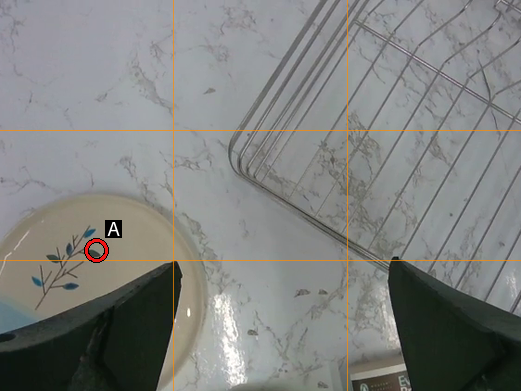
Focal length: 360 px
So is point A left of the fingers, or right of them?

Left.

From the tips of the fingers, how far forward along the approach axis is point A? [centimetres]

12.6cm.

